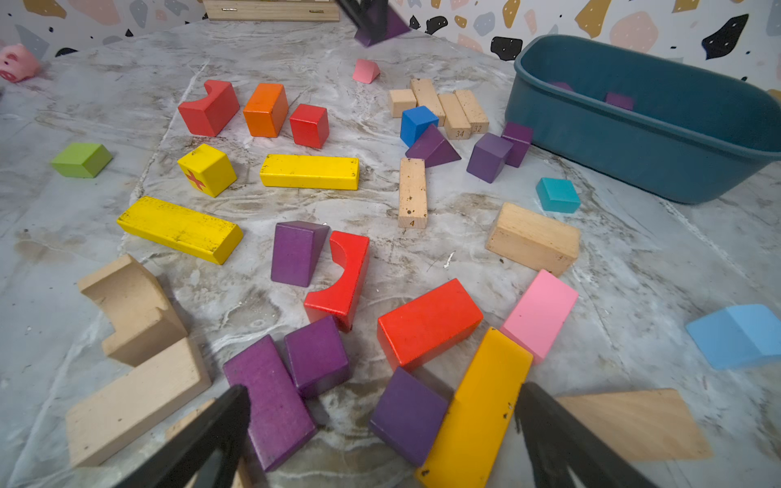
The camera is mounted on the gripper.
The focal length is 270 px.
Q: Which side of the image, right or left, is farther from the plain wooden block at pixel (533, 239)?
A: left
Q: If the robot's rightward approach in the camera view was meant to end in line with the plain wooden block at pixel (533, 239), which error did it make, stopped short or overshot?
A: stopped short
Q: Counting sideways only, which of the purple bar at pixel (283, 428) or the purple cube at pixel (410, 410) sits farther from the right side of the frame?
A: the purple bar
Q: If y increases upward from the bottom of the image, is the y of the purple bar minus the y of the plain wooden block at pixel (533, 239) positive or negative?
A: negative
Q: In a top-to-bottom list of what's in the photo, would the plain wooden block at pixel (533, 239) be placed ahead of the purple bar?
A: yes
Q: If the purple cube at pixel (410, 410) were pushed toward the left edge of the photo, would it get horizontally farther from the purple bar?
A: no
